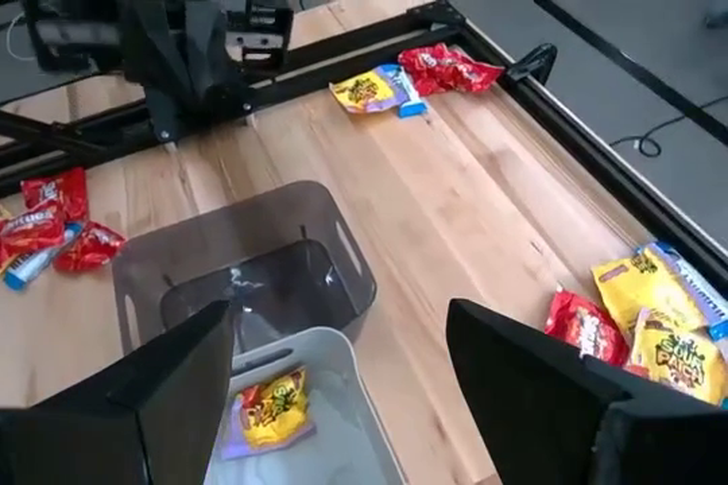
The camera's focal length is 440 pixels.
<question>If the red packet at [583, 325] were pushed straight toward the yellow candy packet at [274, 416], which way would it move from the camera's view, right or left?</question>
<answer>left</answer>
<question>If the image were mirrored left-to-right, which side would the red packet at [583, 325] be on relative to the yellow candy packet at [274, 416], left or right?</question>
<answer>left</answer>
